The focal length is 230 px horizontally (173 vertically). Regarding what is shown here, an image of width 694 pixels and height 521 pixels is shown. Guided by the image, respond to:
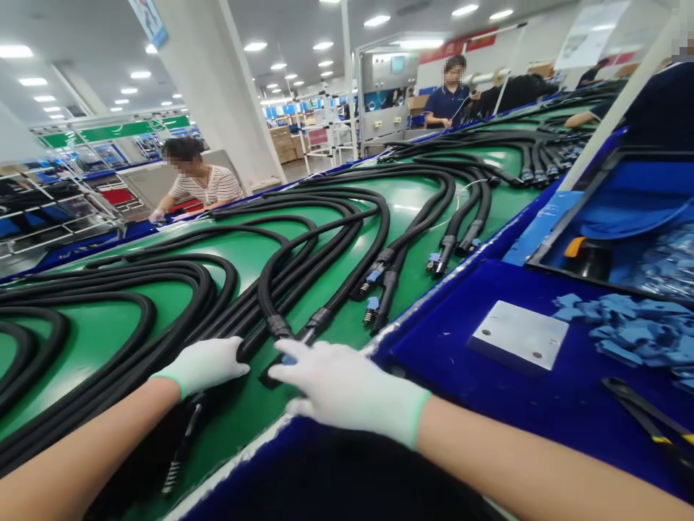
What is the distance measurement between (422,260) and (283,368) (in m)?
0.546

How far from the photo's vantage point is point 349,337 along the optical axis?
0.477 metres

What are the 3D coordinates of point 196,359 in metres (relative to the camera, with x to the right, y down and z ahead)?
(-0.230, 0.200, 0.316)

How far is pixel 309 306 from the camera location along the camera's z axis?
0.550m

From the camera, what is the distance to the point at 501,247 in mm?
748

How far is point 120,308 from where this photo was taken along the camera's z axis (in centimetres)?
61.9

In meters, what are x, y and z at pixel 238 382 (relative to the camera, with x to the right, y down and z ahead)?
(-0.197, 0.294, 0.387)

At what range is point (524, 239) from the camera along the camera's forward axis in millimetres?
779

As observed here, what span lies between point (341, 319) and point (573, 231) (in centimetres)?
69.6

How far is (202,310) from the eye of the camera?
53.2 cm

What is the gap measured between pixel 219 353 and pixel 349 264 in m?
0.485

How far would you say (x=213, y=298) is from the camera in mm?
588

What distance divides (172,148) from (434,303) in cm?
166.3

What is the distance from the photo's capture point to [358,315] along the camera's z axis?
52.0cm

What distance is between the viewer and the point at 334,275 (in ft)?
2.204

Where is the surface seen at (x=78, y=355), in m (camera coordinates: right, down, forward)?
(-0.685, 0.322, 0.484)

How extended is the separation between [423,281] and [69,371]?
90.3 centimetres

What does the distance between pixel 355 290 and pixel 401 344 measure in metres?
0.195
